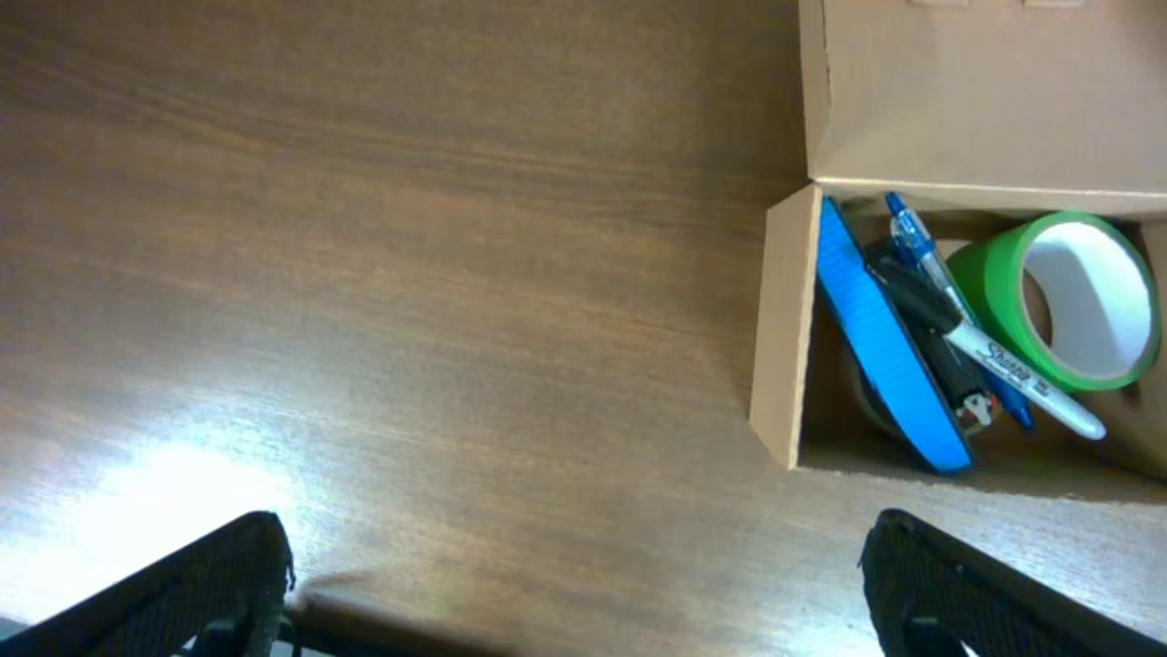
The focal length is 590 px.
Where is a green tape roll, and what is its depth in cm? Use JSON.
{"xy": [1067, 247], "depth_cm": 31.0}
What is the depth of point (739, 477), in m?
0.377
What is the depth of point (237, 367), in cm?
41.1
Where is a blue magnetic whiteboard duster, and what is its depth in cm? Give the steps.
Pixel: (888, 358)
Edge pixels: (856, 355), (904, 329)
Apparent span = sqrt((904 - 856)**2 + (355 - 329)**2) = 55 px
Actual span ~ 2.5 cm
Distance from the camera = focal length * actual span / apparent span = 590 * 2.5 / 55 = 26.8 cm
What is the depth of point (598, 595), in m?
0.393
